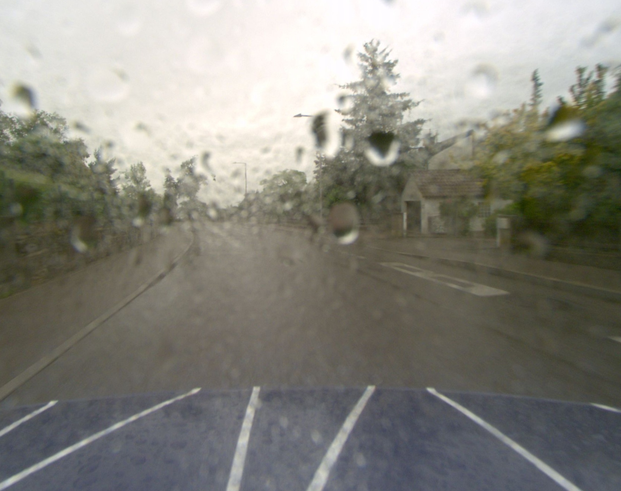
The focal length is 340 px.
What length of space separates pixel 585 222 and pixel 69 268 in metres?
12.9

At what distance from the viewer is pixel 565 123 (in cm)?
1013

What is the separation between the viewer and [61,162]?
58.0 ft

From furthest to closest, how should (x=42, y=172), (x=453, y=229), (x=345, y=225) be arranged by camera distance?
(x=345, y=225) → (x=453, y=229) → (x=42, y=172)

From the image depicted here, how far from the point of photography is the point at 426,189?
2228 cm

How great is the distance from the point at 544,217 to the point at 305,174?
131 feet

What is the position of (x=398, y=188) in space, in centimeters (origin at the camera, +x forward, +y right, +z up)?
(3066, 727, 507)

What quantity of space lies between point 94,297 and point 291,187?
41.1 meters

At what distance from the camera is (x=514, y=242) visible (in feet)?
38.2

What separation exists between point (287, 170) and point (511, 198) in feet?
130

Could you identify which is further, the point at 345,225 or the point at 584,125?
the point at 345,225

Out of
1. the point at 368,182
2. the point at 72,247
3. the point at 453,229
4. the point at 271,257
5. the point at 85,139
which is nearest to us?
the point at 72,247

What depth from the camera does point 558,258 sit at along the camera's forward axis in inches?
403

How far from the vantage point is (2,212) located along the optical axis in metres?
6.33

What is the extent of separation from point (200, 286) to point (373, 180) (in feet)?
59.3

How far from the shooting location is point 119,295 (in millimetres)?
6697

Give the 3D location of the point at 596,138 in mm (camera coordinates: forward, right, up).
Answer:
(9127, 6680, 2612)

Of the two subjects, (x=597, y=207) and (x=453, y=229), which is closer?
(x=597, y=207)

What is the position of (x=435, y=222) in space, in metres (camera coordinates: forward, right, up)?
(22.28, 7.33, 1.49)

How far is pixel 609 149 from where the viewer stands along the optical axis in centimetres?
965

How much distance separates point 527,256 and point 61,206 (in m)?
13.7

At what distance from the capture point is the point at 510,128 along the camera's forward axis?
422 inches
